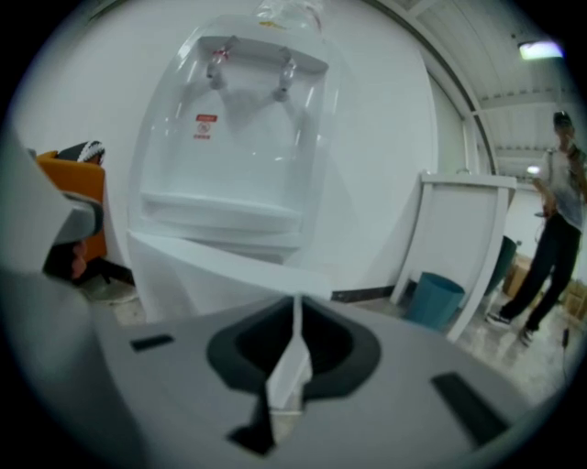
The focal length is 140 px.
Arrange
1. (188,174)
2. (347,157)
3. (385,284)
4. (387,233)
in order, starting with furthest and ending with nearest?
(385,284) > (387,233) > (347,157) > (188,174)

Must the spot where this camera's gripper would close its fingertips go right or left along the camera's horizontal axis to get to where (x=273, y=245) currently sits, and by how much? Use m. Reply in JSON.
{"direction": "left", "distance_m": 0.028}

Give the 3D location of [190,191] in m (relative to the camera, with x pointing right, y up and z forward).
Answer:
(-0.165, 0.060, 0.179)

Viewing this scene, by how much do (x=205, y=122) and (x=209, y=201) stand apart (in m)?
0.14

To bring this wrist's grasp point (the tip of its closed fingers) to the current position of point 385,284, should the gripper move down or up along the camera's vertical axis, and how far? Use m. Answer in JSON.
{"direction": "down", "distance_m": 0.287}

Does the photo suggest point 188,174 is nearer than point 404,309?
Yes

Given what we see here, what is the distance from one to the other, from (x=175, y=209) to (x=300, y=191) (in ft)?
0.58

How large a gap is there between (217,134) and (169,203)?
129 mm

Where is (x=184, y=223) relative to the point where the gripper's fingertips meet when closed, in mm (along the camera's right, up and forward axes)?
(-139, 62, 45)

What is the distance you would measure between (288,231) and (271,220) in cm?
3.8

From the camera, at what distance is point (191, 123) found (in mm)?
152

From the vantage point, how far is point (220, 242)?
0.597 feet

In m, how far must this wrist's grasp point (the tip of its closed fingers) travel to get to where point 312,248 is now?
0.46

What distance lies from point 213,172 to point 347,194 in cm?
49.1

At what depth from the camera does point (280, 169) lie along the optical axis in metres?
0.22

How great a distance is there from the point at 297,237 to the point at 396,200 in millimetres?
671

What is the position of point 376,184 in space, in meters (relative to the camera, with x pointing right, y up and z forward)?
(0.367, 0.211, 0.564)

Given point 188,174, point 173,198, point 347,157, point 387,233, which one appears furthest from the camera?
point 387,233

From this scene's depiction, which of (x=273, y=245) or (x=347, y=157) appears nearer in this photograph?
(x=273, y=245)

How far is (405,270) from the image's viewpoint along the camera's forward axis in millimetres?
696

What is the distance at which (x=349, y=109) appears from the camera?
1.495 ft

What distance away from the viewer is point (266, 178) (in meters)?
0.21

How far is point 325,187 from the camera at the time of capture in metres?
0.51

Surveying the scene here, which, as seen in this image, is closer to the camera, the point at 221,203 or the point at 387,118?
the point at 221,203

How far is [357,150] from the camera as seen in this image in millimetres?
505

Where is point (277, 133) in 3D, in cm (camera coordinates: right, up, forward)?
(-3.1, 16.2, 20.1)

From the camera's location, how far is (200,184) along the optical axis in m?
0.18
